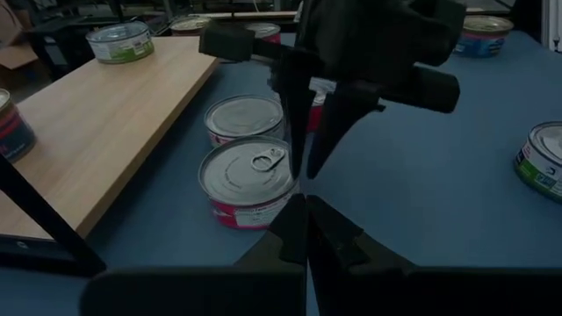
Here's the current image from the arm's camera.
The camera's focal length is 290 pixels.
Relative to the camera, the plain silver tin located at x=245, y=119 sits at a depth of 29 cm.
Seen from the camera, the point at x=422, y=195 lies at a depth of 24 cm.
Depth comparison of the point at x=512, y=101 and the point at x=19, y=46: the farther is the point at x=19, y=46.
